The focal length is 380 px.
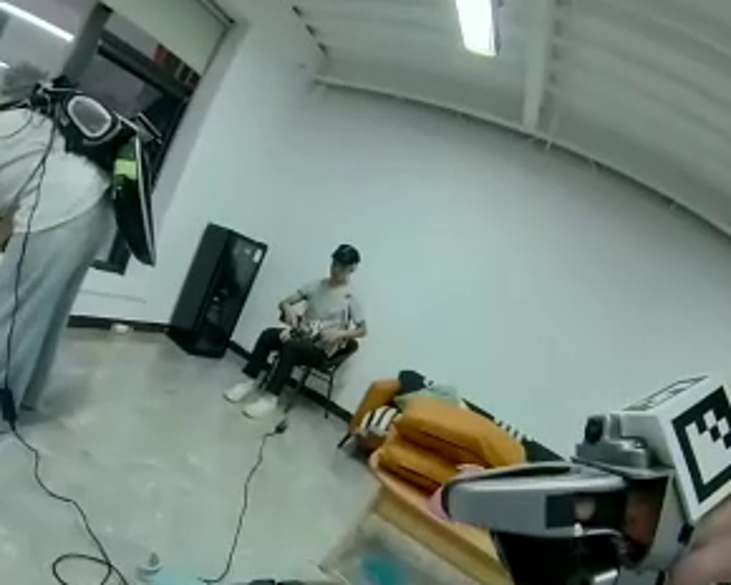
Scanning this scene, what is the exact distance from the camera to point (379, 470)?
1.242 metres

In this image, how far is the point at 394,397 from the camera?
259.9 cm

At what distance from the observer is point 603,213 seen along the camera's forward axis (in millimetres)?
2743

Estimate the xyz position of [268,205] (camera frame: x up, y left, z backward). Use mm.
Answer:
(810, 845, -3453)

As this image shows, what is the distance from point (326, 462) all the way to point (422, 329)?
1274mm

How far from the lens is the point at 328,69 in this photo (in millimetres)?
3494

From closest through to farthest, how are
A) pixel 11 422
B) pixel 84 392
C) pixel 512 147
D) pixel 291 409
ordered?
pixel 11 422 < pixel 84 392 < pixel 291 409 < pixel 512 147

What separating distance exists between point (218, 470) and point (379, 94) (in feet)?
10.653

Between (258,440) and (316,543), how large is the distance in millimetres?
770

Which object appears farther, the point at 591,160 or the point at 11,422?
the point at 591,160

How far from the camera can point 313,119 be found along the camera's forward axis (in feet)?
11.464

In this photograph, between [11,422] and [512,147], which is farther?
[512,147]

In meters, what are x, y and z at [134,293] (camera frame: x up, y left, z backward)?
(0.066, 1.667, -2.504)

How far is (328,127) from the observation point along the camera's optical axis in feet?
11.284

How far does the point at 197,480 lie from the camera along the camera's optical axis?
1.282 m

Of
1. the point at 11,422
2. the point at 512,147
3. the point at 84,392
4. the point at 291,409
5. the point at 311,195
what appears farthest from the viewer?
the point at 311,195

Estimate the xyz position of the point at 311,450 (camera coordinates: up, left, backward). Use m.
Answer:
(-0.940, 0.305, -2.138)

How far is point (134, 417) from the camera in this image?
1.477 m

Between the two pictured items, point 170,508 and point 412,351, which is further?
point 412,351

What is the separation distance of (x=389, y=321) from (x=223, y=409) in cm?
145.3

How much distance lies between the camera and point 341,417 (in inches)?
116.11

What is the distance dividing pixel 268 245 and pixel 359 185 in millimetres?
924

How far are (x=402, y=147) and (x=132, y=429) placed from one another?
2865mm
